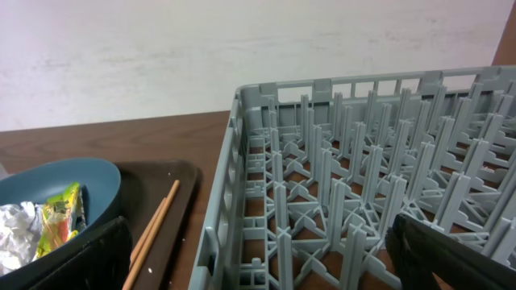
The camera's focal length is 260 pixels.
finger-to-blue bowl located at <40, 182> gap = 0.412 m.
